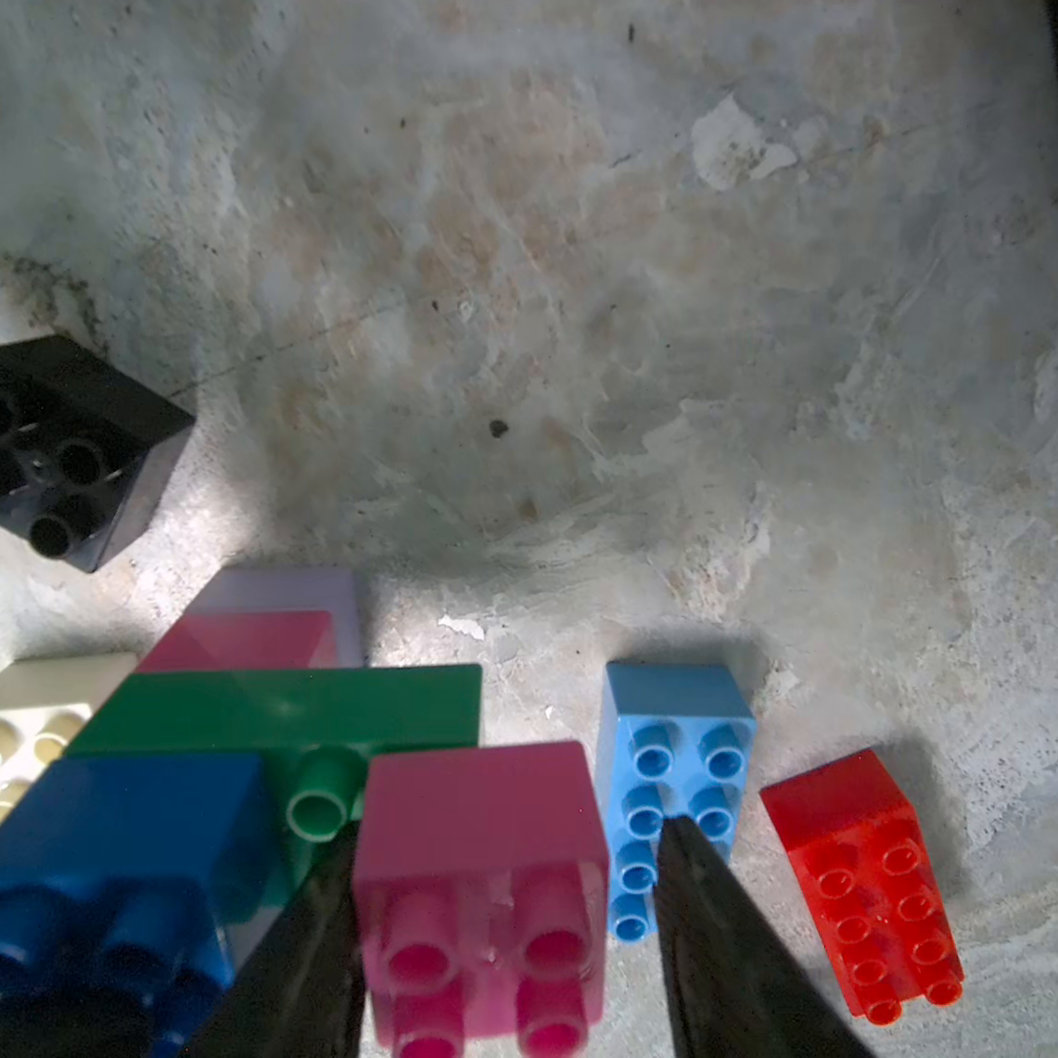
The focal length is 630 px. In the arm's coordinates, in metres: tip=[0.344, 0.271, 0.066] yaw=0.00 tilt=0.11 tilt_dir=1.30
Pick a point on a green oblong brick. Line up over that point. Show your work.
Green oblong brick: pixel (271, 717)
Going straight down, the gripper lands at: (508, 850)
Offset right in the picture ≈ -0.037 m
Offset up in the picture ≈ 0.015 m
Picture right, in the arm's axes = (cos(yaw), sin(yaw)) = (cos(0.00), sin(0.00)) = (1.000, 0.000)
Picture up, in the arm's axes = (-sin(yaw), cos(yaw)) = (0.000, 1.000)
Move = offset right · picture right + offset up · picture up = -0.037 · (1.000, 0.000) + 0.015 · (0.000, 1.000) = (-0.037, 0.015) m
Target = tip + move = (0.344, 0.271) + (-0.037, 0.015) = (0.307, 0.286) m
Distance to move = √((-0.037)² + 0.015²) = 0.040 m
Lined up before the move (within 0.02 m)? 0.040 ≥ 0.02, so no
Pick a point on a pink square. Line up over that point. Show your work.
Pink square: pixel (479, 840)
Going straight down, the gripper lands at: (508, 850)
Offset right in the picture ≈ -0.004 m
Offset up in the picture ≈ 0.016 m
Picture right, in the arm's axes = (cos(yaw), sin(yaw)) = (cos(0.00), sin(0.00)) = (1.000, 0.000)
Picture up, in the arm's axes = (-sin(yaw), cos(yaw)) = (0.000, 1.000)
Move = offset right · picture right + offset up · picture up = -0.004 · (1.000, 0.000) + 0.016 · (0.000, 1.000) = (-0.004, 0.016) m
Target = tip + move = (0.344, 0.271) + (-0.004, 0.016) = (0.340, 0.287) m
Distance to move = √((-0.004)² + 0.016²) = 0.016 m
Lined up before the move (within 0.02 m)? 0.016 < 0.02, so yes
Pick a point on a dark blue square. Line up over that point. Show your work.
Dark blue square: pixel (117, 840)
Going straight down, the gripper lands at: (508, 850)
Offset right in the picture ≈ -0.051 m
Offset up in the picture ≈ 0.013 m
Picture right, in the arm's axes = (cos(yaw), sin(yaw)) = (cos(0.00), sin(0.00)) = (1.000, 0.000)
Picture up, in the arm's axes = (-sin(yaw), cos(yaw)) = (0.000, 1.000)
Move = offset right · picture right + offset up · picture up = -0.051 · (1.000, 0.000) + 0.013 · (0.000, 1.000) = (-0.051, 0.013) m
Target = tip + move = (0.344, 0.271) + (-0.051, 0.013) = (0.293, 0.284) m
Distance to move = √((-0.051)² + 0.013²) = 0.053 m
Lined up before the move (within 0.02 m)? 0.053 ≥ 0.02, so no
